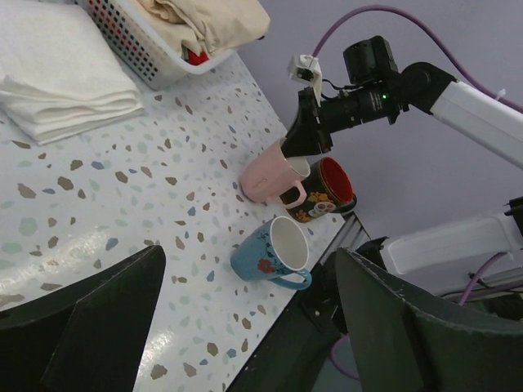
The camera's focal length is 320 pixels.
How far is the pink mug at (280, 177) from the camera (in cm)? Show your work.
Real span ≈ 12.0 cm
Endpoints: (257, 202), (302, 156)
Apparent span = sqrt((302 - 257)^2 + (202 - 156)^2) = 64 px
Distance = focal length * real span / apparent span = 320 * 12.0 / 64 = 60.0 cm
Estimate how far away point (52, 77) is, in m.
0.39
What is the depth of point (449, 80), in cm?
43.1
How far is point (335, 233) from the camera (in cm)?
77.6
